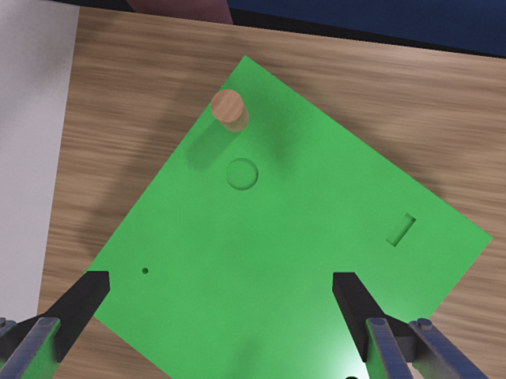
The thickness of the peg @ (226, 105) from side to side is 1.8cm.
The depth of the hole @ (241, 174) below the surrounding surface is 0.3cm.
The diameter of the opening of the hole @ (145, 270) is 0.4cm.
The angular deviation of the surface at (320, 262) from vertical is 90 deg.
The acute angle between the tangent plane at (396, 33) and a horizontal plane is 88 deg.
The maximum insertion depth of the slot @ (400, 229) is 0.3cm.
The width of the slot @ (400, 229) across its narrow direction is 0.7cm.
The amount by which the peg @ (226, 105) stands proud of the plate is 4.2cm.
